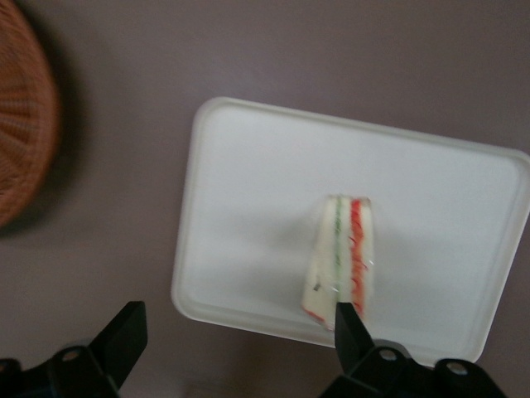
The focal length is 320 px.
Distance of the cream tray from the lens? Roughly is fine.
It's roughly 38 centimetres from the lens.

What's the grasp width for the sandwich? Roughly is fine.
7 centimetres or so.

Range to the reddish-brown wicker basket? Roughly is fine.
Estimated at 36 centimetres.

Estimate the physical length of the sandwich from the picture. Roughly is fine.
It's 16 centimetres long.

